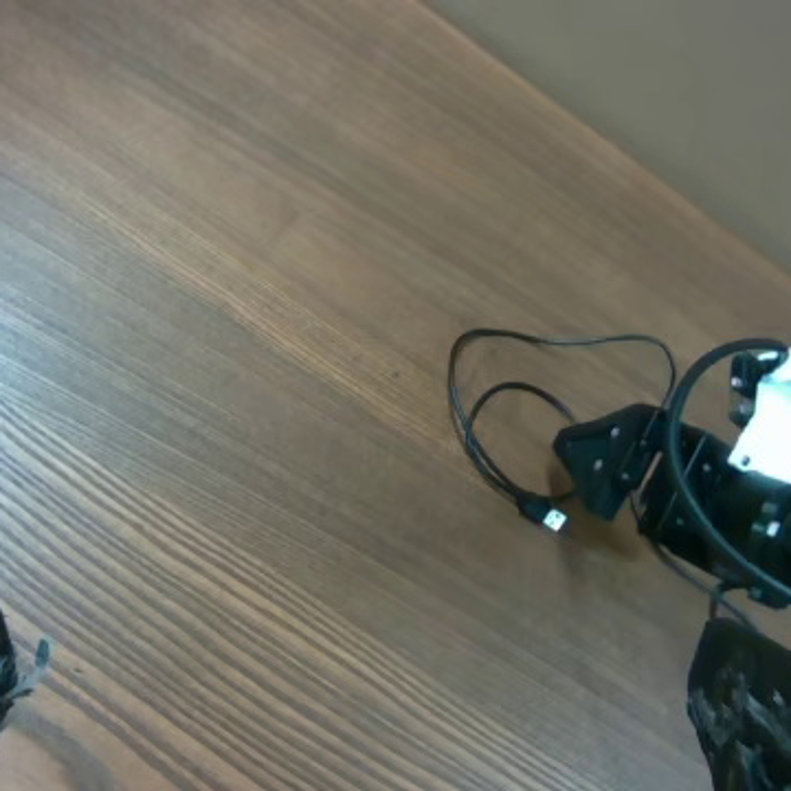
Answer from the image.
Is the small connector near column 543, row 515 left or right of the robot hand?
Pretty sure it's right.
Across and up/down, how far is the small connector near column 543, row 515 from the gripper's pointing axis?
You'd move 0.119 m right and 0.204 m down.
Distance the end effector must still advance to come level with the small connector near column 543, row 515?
0.315 m.
